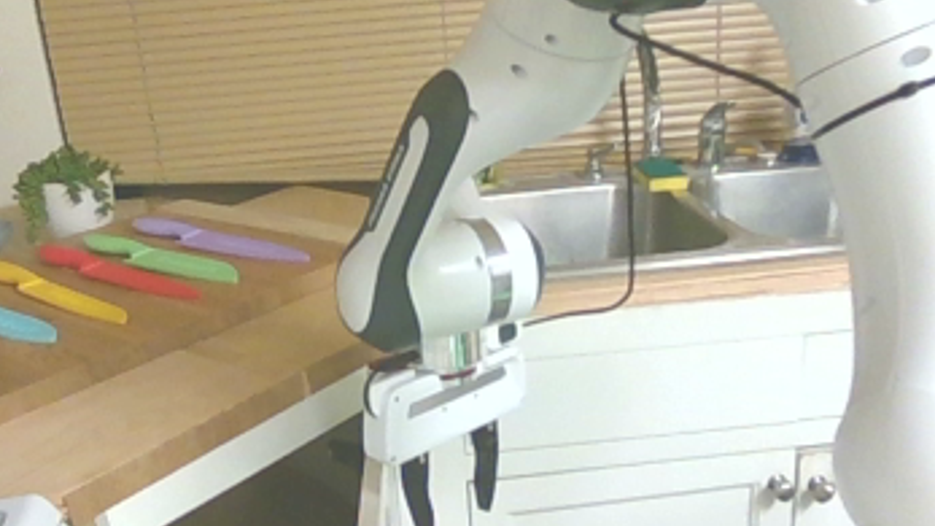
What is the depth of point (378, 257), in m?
0.84
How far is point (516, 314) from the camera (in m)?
0.92
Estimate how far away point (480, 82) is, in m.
0.74
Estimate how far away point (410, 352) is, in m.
1.00
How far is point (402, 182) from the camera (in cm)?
80.3
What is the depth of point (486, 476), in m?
1.10
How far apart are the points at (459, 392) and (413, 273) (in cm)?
22.6
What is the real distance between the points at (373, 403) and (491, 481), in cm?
19.3
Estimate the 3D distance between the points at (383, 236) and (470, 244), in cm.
8.9
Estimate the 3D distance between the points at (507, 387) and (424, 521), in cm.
16.1
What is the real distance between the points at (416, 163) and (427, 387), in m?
0.28
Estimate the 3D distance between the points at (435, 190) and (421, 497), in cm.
36.3
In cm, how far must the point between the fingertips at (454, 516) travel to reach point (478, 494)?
4.1
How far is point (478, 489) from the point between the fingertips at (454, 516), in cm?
4.3
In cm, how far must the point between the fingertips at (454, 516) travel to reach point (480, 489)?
4.3
